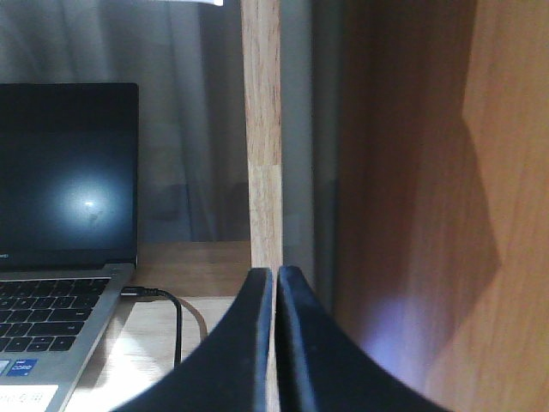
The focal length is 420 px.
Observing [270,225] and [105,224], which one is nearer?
[270,225]

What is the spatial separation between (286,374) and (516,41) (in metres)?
0.299

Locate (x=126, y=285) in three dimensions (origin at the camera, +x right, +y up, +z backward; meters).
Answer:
(-0.158, -0.099, -0.457)

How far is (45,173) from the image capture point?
0.492 m

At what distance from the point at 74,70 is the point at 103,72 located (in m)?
0.038

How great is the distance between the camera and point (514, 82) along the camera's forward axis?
29.9 centimetres

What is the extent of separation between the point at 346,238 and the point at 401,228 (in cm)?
23.5

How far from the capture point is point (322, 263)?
728 millimetres

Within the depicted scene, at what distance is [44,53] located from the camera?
56.4 cm

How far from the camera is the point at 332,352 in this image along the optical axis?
0.073 meters

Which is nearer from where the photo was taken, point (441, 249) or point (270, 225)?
point (270, 225)

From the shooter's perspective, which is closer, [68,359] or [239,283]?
[68,359]

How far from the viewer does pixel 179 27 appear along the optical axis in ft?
1.915

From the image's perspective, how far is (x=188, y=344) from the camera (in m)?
0.387

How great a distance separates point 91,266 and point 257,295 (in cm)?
44.5

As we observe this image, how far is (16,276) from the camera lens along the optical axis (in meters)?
0.462

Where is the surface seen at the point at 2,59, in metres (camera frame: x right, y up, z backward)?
(-0.362, 0.178, -0.568)

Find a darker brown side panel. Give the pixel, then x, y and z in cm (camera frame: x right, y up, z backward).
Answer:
(429, 197), at (14.6, -0.4, -40.3)
